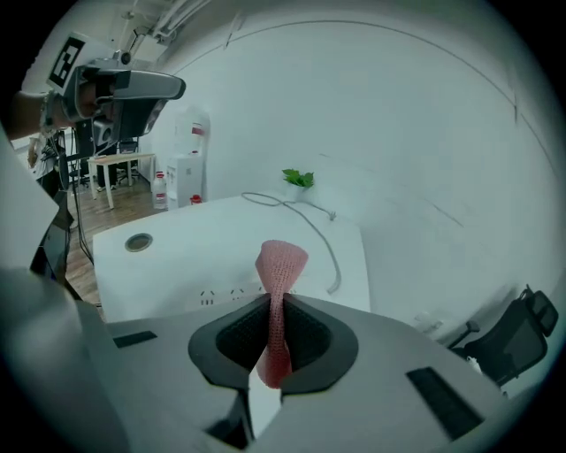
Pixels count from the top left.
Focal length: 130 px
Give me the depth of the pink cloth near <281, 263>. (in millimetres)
116 mm
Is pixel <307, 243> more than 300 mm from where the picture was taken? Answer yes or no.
Yes
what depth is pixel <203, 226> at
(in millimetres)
336 mm
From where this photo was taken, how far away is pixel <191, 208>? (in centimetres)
39.9 cm
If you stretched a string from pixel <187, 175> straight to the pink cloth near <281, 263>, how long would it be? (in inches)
55.2 in
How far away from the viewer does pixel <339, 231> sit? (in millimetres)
572 mm
